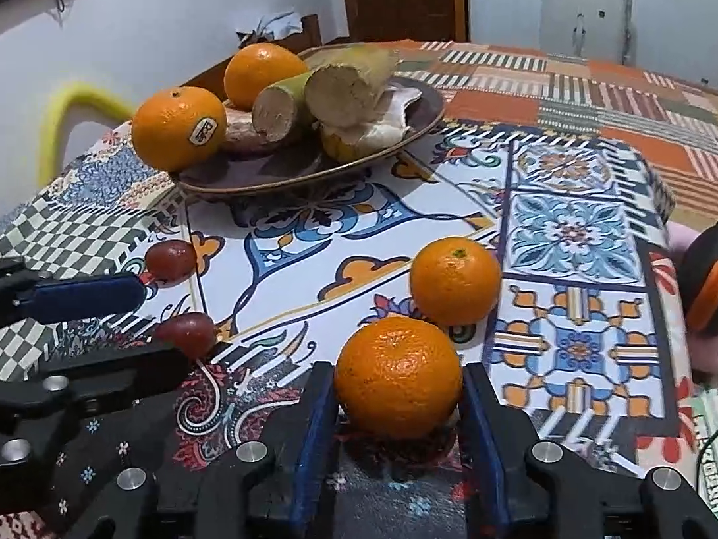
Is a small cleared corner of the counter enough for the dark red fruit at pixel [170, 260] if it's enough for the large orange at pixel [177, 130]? yes
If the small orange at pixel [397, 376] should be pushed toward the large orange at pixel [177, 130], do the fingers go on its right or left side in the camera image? right
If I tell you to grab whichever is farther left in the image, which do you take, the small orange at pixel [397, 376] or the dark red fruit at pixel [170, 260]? the dark red fruit
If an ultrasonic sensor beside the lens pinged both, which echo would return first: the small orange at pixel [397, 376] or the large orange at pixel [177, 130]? the small orange
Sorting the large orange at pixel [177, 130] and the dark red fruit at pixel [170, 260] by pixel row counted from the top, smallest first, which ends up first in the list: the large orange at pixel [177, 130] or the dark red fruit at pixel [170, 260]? the large orange
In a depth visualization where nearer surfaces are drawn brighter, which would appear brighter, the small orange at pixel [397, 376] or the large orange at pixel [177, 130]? the small orange
